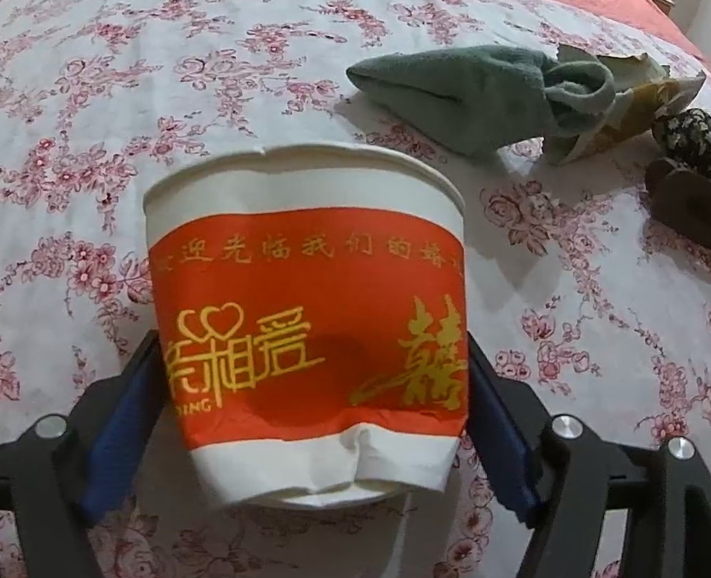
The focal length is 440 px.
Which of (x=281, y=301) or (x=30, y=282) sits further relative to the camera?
(x=30, y=282)

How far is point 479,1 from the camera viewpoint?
0.935 ft

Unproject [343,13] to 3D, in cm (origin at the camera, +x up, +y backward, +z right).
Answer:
(17.6, -24.1, -0.4)

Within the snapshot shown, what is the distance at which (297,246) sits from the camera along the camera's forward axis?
9.3 centimetres

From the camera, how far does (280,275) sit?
9.1 cm

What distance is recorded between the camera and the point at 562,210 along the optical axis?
16.8 cm

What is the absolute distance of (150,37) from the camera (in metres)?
0.210

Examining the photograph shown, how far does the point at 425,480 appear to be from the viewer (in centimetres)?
8.2

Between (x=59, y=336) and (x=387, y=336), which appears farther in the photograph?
(x=59, y=336)

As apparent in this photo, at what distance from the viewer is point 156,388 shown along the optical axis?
0.098m

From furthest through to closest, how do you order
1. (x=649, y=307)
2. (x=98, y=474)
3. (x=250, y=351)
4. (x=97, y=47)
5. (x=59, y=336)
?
(x=97, y=47)
(x=649, y=307)
(x=59, y=336)
(x=250, y=351)
(x=98, y=474)

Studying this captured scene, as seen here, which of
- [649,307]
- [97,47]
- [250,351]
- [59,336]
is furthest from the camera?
[97,47]

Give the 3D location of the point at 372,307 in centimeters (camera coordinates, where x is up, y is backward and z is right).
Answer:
(-0.4, -9.1, 0.3)

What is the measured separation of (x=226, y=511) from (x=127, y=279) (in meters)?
0.080

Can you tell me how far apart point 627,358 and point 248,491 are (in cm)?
13.4

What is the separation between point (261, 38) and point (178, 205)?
0.559 ft

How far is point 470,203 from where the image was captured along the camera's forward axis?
164 mm

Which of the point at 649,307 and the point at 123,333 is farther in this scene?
the point at 649,307

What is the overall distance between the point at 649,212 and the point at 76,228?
9.89 inches

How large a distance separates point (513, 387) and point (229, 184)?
80 mm

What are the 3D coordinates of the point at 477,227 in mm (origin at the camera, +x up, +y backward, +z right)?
(22, -158, 46)

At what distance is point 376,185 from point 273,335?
0.137 feet

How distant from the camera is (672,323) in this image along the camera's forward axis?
146 millimetres
